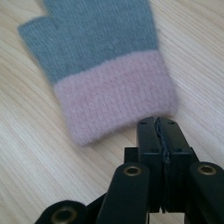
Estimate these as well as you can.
The pink cuff seen at (118, 95) is how far from the camera? Reply in plain English.
=> In camera coordinates, the pink cuff seen at (118, 95) has a depth of 16.8 centimetres.
What's the biggest dimension of the pink cuff seen at (118, 95)? Reply in plain English.
=> From one end to the other, the pink cuff seen at (118, 95) is roughly 8.6 centimetres.
How wide does the pink cuff seen at (118, 95) measure? Reply in plain English.
=> The pink cuff seen at (118, 95) is approximately 5.6 centimetres in width.
